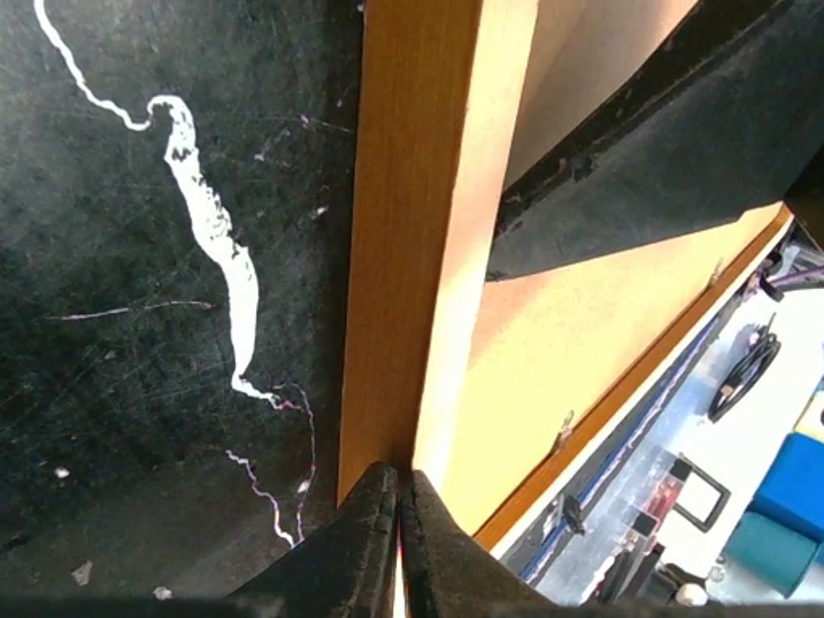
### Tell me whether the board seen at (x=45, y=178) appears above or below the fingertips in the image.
Above.

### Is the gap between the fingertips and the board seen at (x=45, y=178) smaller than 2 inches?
Nope.

